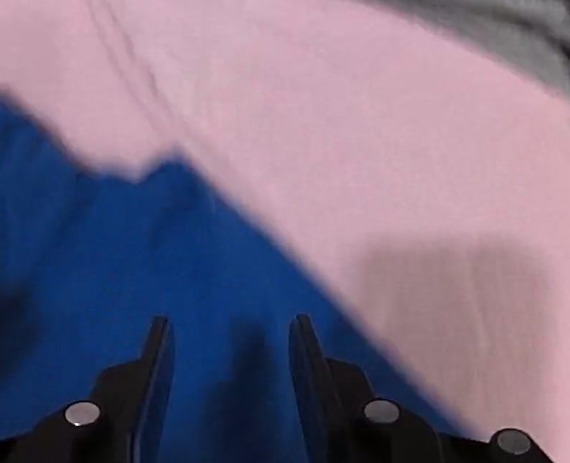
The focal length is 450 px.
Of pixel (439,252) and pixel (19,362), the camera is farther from pixel (439,252).
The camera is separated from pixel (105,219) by 18cm.
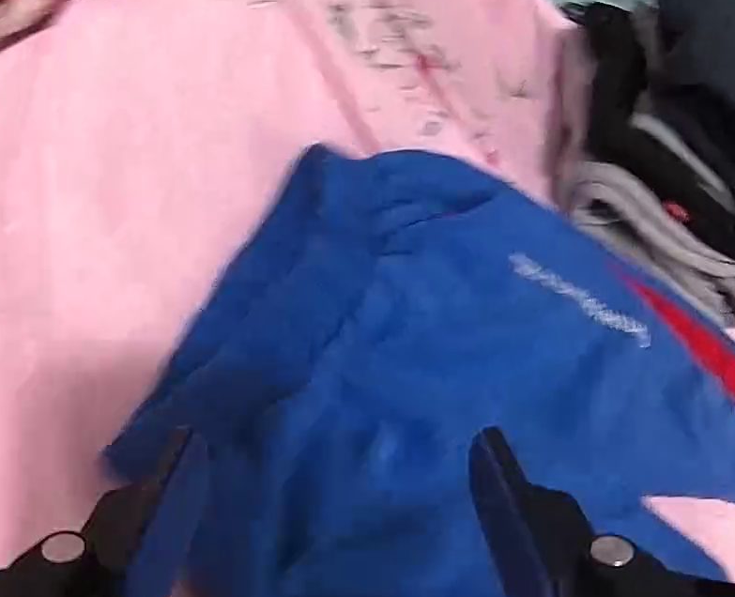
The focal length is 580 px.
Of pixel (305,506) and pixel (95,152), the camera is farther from pixel (95,152).
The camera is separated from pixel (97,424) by 20cm.
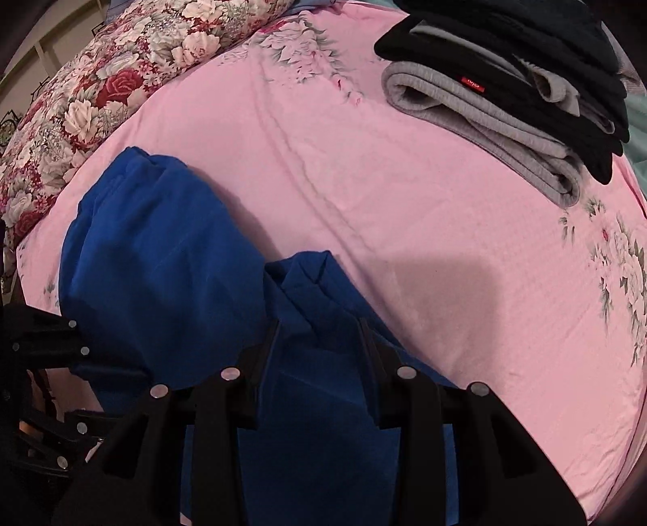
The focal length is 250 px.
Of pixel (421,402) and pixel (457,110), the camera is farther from pixel (457,110).
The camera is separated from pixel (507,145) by 17cm.
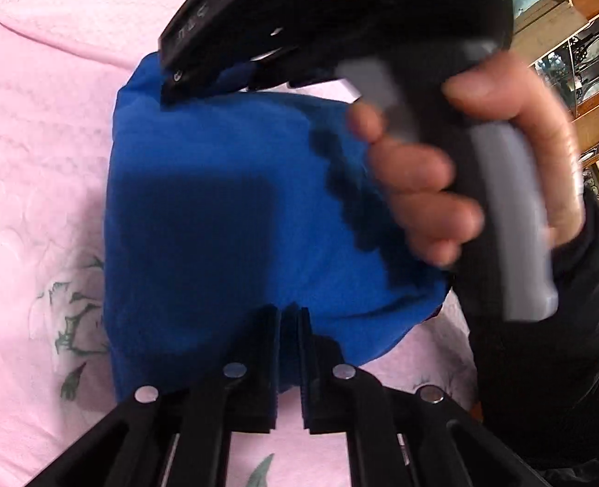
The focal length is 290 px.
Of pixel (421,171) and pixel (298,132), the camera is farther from pixel (298,132).
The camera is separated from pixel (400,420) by 6cm.
